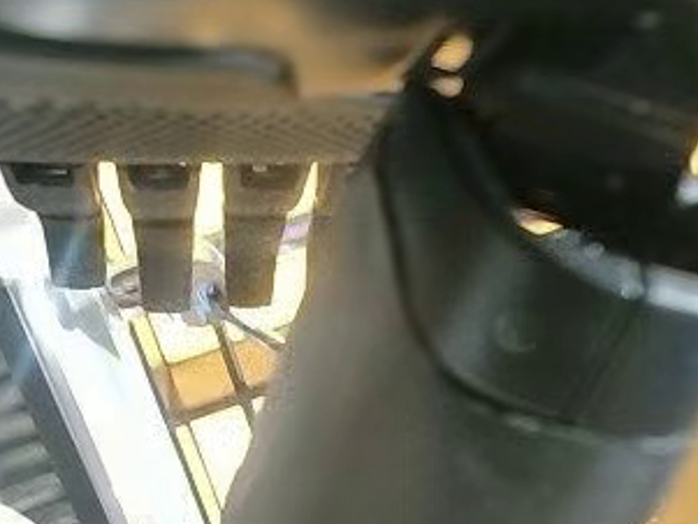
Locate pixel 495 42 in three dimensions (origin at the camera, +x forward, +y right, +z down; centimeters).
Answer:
(5.5, 1.0, -1.5)

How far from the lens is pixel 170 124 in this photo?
77 millimetres

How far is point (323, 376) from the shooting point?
61 millimetres

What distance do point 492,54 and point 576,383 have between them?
0.080 ft

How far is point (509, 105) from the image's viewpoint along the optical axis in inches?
2.19

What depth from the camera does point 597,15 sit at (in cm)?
5.4

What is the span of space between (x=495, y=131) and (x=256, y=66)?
1.9cm

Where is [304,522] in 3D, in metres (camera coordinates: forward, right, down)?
(0.061, -0.004, 0.024)

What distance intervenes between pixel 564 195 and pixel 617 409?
0.057 feet

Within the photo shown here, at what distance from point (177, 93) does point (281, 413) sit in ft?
0.099

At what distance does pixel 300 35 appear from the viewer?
2.12 inches

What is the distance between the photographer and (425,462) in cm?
5.6

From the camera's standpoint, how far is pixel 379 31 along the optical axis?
0.176 ft

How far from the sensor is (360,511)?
0.059 metres

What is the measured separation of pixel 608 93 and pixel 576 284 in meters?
0.014

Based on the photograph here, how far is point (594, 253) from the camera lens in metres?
0.052

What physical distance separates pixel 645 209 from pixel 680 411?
0.016 metres

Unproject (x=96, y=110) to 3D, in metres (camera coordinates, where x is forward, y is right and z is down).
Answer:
(0.071, -0.026, -0.015)
